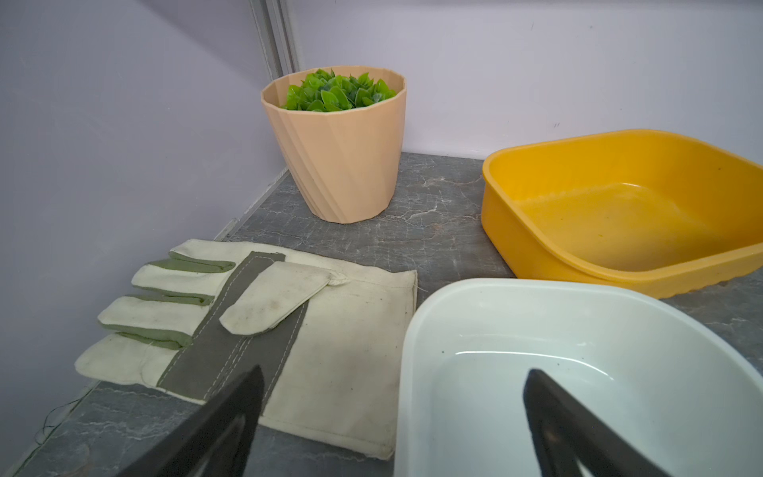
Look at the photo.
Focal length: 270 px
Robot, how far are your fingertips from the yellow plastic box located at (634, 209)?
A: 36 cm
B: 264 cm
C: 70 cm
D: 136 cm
A

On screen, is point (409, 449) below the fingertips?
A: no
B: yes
B

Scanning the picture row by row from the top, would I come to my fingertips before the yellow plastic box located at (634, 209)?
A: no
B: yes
A

